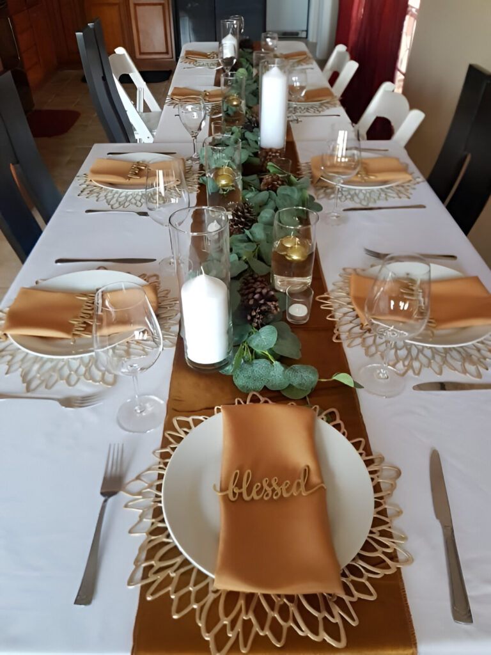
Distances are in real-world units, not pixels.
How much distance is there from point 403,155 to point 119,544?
1.40 meters

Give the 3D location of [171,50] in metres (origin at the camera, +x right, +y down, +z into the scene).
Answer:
(-0.77, -2.85, 5.21)

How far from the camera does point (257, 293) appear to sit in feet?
2.64

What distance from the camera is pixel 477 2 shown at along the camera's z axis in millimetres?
2307

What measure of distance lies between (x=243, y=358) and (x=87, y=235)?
575 mm

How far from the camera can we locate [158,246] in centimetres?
109

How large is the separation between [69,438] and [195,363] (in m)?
0.21

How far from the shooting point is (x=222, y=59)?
223cm

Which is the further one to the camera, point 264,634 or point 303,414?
point 303,414

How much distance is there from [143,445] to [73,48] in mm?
5705

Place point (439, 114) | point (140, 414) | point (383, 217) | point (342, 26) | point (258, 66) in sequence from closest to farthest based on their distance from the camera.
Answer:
point (140, 414)
point (383, 217)
point (258, 66)
point (439, 114)
point (342, 26)

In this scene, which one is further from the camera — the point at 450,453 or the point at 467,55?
the point at 467,55

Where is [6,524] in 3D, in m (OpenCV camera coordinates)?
(-0.28, 0.23, 0.58)

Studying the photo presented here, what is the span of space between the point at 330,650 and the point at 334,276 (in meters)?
0.68

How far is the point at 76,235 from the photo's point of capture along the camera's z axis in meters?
1.13

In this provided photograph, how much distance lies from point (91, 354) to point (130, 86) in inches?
192

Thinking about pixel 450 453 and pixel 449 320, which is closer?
pixel 450 453

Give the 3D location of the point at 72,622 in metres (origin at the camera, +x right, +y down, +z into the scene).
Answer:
(-0.17, 0.29, 0.50)

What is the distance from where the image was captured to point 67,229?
45.4 inches

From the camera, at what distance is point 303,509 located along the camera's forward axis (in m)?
0.57

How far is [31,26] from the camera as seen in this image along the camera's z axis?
14.7ft

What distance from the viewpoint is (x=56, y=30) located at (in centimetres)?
506

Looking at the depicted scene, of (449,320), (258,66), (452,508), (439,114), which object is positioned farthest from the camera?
(439,114)
